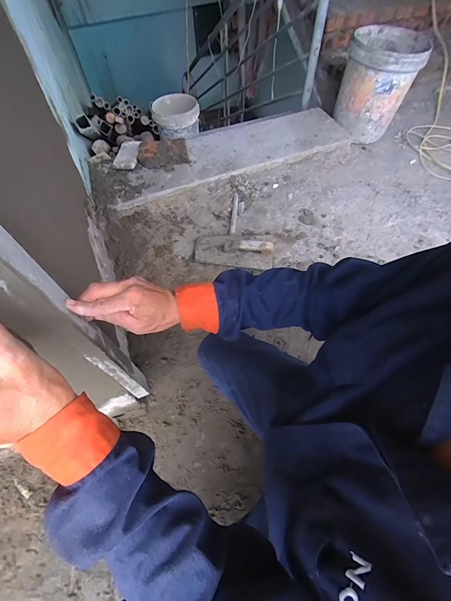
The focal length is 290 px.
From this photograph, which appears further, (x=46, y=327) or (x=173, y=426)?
(x=173, y=426)

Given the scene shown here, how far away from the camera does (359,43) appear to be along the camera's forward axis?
115.1 centimetres

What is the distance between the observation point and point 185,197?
1.222m

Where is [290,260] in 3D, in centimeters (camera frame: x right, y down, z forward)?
(23.8, -14.8, 106.6)

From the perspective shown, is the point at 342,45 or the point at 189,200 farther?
the point at 342,45

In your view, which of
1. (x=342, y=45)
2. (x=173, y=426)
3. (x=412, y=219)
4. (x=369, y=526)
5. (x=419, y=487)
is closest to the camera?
(x=419, y=487)

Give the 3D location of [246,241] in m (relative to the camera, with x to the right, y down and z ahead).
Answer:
(0.071, -0.202, 0.996)

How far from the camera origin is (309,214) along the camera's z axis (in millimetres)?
1157

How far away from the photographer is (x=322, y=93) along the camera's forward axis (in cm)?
167.4

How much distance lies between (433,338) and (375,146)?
1.450 m

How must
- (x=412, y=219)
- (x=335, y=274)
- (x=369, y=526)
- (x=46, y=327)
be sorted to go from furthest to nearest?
1. (x=412, y=219)
2. (x=335, y=274)
3. (x=46, y=327)
4. (x=369, y=526)

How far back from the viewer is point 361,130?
1293 mm

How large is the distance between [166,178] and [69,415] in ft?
3.815

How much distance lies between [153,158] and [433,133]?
1.294m

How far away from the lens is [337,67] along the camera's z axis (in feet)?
4.733

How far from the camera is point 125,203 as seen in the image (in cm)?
116.1

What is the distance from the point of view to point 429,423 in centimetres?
18.9

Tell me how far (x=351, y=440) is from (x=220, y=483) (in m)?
0.573

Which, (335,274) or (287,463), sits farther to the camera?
(335,274)

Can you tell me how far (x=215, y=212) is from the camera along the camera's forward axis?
1190 millimetres

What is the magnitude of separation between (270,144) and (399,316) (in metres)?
1.273

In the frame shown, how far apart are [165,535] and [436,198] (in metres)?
1.422

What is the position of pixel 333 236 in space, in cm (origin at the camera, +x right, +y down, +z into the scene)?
(41.4, -24.5, 111.4)
